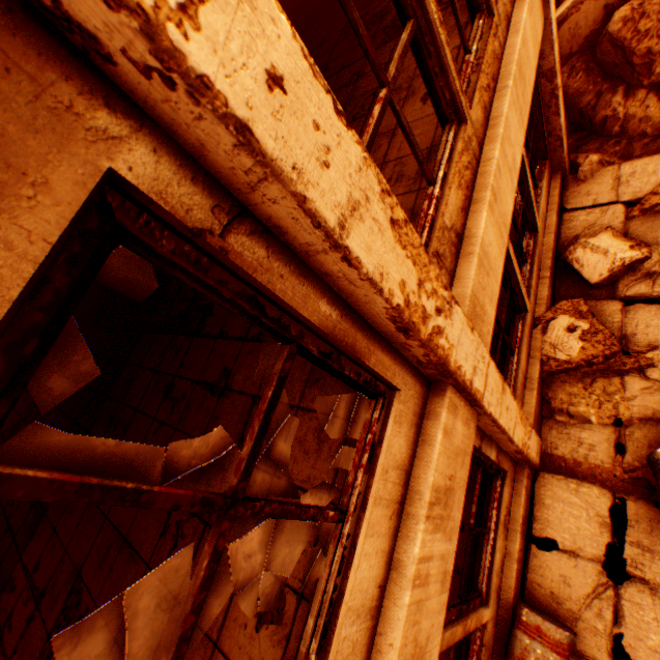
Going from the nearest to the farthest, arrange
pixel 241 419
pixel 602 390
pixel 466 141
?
pixel 466 141 → pixel 241 419 → pixel 602 390

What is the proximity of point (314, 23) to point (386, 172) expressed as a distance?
7347 mm

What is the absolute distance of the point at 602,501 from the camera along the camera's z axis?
3931mm

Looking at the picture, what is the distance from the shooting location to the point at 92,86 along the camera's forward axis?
72 centimetres

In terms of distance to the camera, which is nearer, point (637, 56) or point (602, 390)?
point (602, 390)

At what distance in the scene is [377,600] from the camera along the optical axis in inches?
67.5

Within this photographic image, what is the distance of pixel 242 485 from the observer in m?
1.15

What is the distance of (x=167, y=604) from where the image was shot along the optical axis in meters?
2.66

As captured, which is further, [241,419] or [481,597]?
[481,597]

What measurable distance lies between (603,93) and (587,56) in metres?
0.70

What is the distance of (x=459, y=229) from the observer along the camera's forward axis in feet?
8.08

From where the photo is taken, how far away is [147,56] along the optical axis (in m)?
0.66

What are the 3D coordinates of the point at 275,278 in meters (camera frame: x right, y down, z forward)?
(-0.19, -0.18, 1.13)

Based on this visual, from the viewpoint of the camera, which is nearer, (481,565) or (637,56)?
(481,565)

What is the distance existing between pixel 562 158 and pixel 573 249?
6.03ft

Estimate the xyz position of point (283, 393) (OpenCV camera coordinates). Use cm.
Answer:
(-42, 57, 298)

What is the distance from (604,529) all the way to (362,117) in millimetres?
5868

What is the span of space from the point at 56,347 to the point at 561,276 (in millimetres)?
11041

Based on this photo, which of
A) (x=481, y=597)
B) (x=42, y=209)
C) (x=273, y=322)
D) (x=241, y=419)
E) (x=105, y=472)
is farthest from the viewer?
(x=105, y=472)

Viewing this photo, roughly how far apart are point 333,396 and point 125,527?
2.72m

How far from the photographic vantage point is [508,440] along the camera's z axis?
3.17 m

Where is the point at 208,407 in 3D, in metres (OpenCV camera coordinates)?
(-1.29, 0.83, 3.52)

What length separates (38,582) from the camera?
389 centimetres
